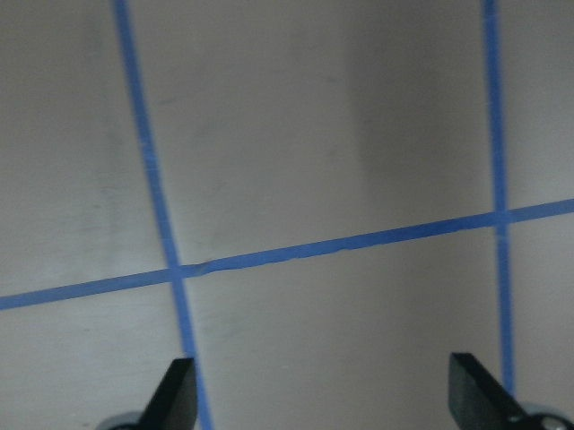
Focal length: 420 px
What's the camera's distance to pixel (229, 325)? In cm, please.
31.2
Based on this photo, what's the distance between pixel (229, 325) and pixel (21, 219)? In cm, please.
16.6
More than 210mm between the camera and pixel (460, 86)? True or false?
True
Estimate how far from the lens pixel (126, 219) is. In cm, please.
29.5
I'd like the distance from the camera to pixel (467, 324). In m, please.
0.315
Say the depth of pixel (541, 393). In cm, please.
32.8
